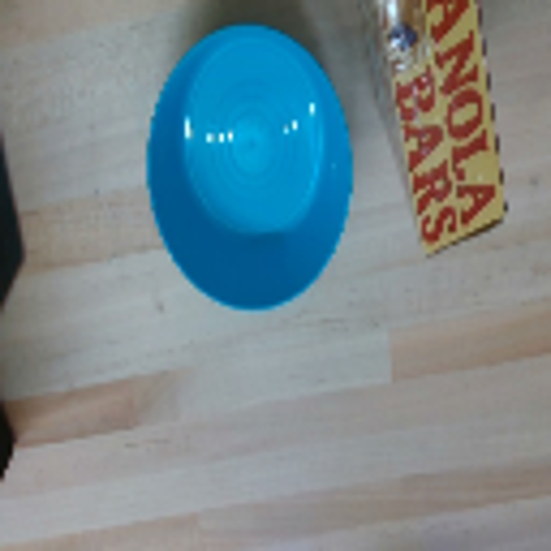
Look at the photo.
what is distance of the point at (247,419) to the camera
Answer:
~41.6 centimeters
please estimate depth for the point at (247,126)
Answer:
~33.1 centimeters
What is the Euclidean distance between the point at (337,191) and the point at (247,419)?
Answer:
~16.7 centimeters
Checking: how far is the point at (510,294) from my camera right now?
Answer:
~37.6 centimeters
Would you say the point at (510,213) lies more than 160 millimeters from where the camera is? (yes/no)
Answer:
yes
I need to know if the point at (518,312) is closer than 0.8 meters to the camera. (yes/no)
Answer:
yes
